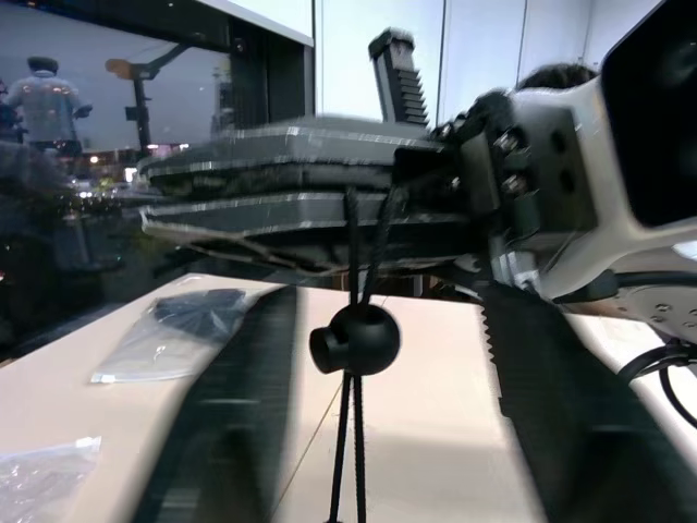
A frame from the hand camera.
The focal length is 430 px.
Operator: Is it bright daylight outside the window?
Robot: No, it's dark out.
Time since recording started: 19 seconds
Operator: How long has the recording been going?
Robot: 19 seconds
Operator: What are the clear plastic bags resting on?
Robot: The pale tabletop.
Operator: Who is nearer to the camera, the round toggle at pixel [353, 338] or pixel [663, 300]? Format: JSON
Robot: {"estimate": "round toggle at pixel [353, 338]"}
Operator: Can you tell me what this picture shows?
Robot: A black cord with a round cord lock hangs between two blurry dark gripper fingers, with a white and black robot arm behind it, plastic bags on a pale table and a dark window to the left.
Operator: What's the straight distance from pixel [366, 203] over to the round toggle at pixel [353, 338]? (in cm) Format: JSON
Robot: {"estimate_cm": 3.1}
